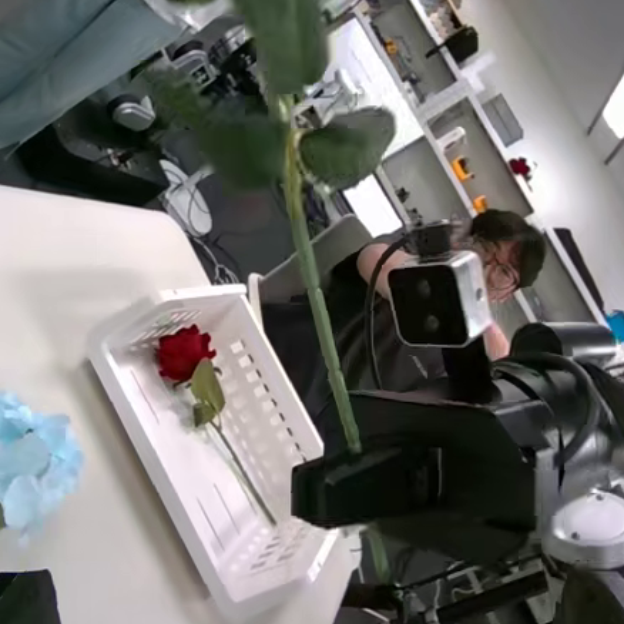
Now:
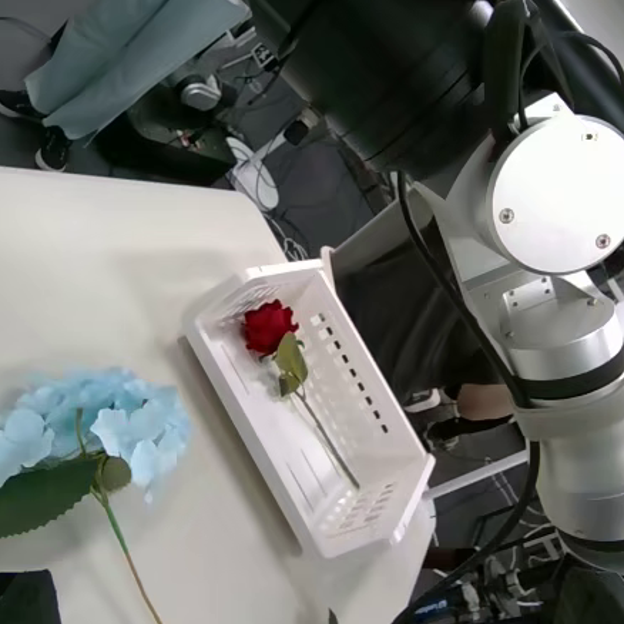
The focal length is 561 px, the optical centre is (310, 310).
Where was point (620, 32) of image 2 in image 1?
[541, 86]
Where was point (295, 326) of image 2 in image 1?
[212, 353]
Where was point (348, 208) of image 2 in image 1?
[282, 237]
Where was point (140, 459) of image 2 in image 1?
[16, 497]
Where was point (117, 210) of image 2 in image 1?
[22, 222]
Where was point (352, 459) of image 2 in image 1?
[269, 494]
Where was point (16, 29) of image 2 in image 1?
out of view
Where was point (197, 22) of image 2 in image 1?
[130, 39]
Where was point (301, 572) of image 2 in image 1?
[207, 617]
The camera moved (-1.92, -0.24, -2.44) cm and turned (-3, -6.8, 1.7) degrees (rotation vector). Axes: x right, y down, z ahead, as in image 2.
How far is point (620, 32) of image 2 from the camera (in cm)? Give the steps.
Match in image 1: (541, 86)
Lens distortion: small
Without the rotation = (541, 86) rotated by (3, 6.8, -1.7) degrees = (622, 28)
Disparity in y = 28 - 32 = -4 px, too small to triangulate
Depth by eye ~ 456.0 cm
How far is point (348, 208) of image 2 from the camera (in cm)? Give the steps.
Match in image 1: (282, 237)
Lens distortion: small
Without the rotation = (282, 237) rotated by (3, 6.8, -1.7) degrees = (346, 207)
Disparity in x = 346 - 348 = -2 px, too small to triangulate
Depth by eye ~ 392.9 cm
